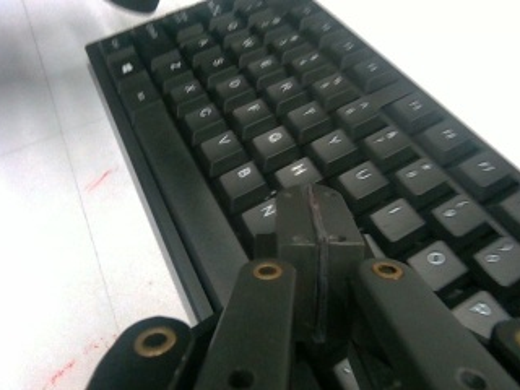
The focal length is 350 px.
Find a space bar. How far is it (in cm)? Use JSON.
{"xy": [210, 242], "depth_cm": 12.2}
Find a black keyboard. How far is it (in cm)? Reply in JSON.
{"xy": [260, 104], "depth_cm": 15.4}
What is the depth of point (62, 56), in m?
0.21
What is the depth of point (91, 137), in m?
0.17
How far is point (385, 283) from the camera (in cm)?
6.6
